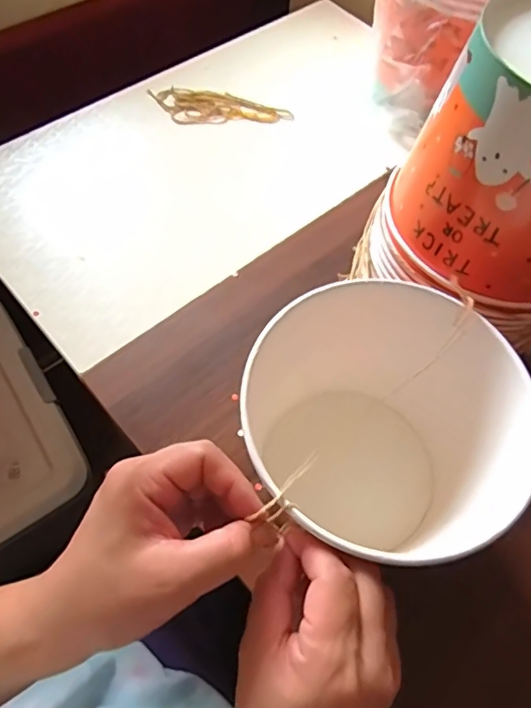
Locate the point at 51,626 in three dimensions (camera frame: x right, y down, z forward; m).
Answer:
(-0.094, 0.119, 0.226)

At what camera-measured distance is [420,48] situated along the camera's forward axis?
508mm

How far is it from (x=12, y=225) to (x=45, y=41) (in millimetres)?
484

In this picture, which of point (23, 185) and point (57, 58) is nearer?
point (23, 185)

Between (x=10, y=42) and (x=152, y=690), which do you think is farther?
(x=10, y=42)

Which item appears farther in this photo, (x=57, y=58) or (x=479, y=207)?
(x=57, y=58)

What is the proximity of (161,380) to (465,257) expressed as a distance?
0.250 m

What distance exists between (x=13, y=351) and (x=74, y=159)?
0.451 metres

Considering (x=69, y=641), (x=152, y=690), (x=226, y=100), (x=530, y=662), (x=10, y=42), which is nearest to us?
(x=69, y=641)

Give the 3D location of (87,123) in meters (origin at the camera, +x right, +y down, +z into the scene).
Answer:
(-0.202, -0.262, 0.585)

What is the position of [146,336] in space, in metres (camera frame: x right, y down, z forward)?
(-0.102, -0.015, 0.445)

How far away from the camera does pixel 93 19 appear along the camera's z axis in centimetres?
83.8

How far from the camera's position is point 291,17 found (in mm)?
704

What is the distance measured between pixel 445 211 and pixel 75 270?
32.6 centimetres

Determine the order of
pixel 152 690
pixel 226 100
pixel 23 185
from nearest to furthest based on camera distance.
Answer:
pixel 152 690 < pixel 23 185 < pixel 226 100

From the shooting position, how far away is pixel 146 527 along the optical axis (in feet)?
0.760

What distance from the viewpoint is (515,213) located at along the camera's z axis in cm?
30.5

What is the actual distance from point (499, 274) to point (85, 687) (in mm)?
431

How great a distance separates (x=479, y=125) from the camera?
294 mm

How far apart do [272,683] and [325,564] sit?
0.178 ft

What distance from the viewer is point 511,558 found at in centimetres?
37.5

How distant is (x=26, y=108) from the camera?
2.790ft

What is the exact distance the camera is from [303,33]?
0.699 m
